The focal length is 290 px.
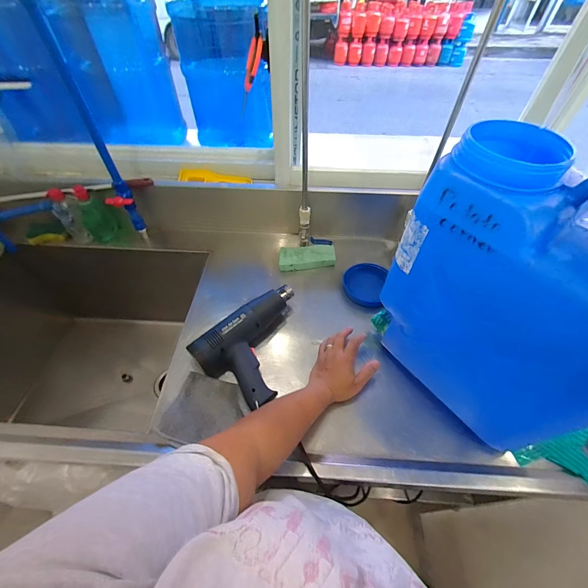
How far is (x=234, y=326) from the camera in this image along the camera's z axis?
1.911 feet

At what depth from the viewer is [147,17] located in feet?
2.36

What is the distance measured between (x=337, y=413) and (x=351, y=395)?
4.7 centimetres

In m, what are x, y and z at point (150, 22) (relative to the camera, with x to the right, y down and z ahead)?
(-0.374, -0.705, 0.728)

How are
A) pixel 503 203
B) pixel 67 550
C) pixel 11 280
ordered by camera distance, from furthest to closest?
pixel 11 280 → pixel 503 203 → pixel 67 550

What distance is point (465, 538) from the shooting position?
88.3 cm

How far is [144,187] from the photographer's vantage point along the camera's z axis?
73.4 cm

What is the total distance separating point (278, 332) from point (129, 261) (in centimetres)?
78.1

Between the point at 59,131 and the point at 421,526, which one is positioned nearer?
the point at 59,131

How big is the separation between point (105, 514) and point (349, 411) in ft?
1.43

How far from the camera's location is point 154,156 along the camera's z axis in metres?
0.79

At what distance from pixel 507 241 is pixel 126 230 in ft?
2.98

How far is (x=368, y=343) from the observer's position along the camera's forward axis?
2.196ft

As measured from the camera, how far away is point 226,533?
0.20m

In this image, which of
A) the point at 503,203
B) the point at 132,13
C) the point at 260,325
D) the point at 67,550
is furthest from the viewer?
the point at 132,13

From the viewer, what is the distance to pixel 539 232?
30.1 cm

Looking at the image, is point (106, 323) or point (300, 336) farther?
point (106, 323)

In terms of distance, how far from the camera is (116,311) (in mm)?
1171

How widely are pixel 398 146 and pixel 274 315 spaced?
3.071ft

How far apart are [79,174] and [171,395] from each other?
765 millimetres

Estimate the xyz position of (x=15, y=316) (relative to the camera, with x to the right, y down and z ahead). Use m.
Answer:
(-0.811, 0.065, 0.850)

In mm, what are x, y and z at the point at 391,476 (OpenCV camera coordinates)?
(157, 292, 480)

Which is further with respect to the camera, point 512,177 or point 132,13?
point 132,13
